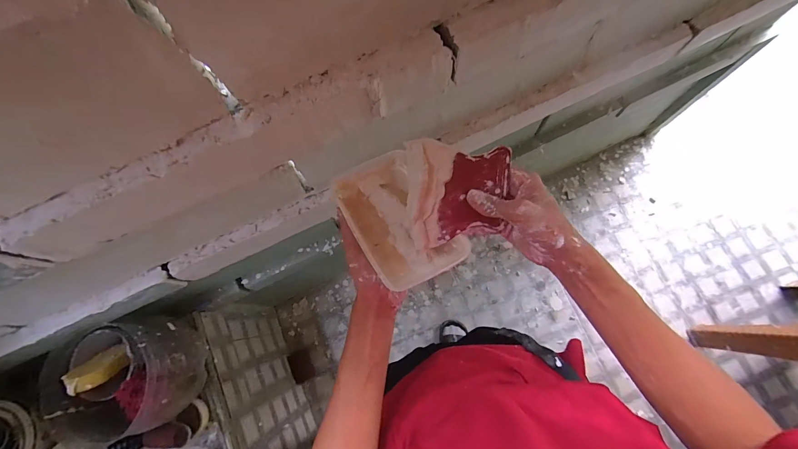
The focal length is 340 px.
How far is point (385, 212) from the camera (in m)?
0.393
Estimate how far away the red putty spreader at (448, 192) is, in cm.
36.8
